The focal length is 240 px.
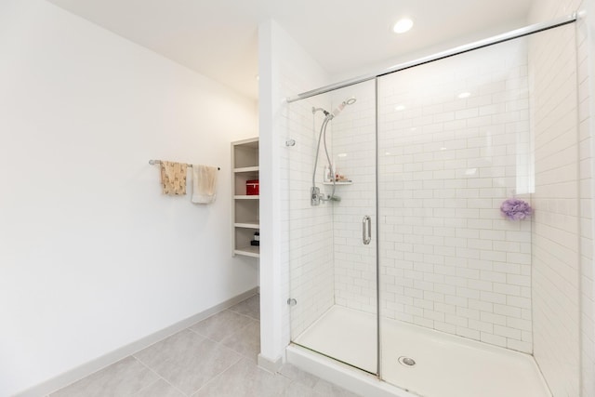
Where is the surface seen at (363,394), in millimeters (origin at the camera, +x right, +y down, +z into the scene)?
(420, 1238, 1506)

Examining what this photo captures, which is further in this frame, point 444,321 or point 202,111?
point 202,111

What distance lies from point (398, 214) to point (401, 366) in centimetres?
119

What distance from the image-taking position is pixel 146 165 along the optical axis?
2.05m

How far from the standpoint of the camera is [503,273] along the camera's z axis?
6.03 ft

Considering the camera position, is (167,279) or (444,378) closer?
(444,378)

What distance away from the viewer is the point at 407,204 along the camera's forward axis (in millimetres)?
2186

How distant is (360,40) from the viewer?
202 centimetres

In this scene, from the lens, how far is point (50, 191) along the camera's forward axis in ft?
5.12

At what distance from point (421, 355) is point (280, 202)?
1610 millimetres

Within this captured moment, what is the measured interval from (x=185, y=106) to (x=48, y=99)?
38.6 inches

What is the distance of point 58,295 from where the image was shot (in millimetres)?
1582

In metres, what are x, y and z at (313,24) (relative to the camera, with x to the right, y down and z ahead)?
(0.12, -1.32, 1.82)

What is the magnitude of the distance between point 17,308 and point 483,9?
3.63 metres

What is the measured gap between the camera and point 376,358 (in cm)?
162

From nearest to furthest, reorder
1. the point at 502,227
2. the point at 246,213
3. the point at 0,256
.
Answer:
the point at 0,256
the point at 502,227
the point at 246,213

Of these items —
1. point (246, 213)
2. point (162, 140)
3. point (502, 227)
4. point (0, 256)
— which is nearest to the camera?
point (0, 256)

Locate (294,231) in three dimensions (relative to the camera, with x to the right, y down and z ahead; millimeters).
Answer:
(-26, 272, 1942)

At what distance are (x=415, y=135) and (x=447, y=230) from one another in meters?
0.87

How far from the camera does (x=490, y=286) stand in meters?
1.88

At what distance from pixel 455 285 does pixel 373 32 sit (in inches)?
86.3

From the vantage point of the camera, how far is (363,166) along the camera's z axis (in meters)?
2.28

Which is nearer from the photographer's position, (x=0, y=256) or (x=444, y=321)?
(x=0, y=256)
